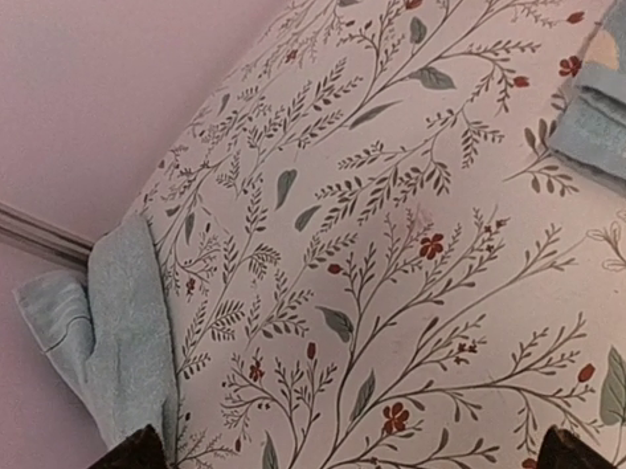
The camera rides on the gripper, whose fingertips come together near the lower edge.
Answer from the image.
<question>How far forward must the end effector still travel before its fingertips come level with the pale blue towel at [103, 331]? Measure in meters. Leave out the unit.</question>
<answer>0.217</answer>
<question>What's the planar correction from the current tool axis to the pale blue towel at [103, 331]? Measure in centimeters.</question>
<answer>left 21.9 and down 14.3</answer>
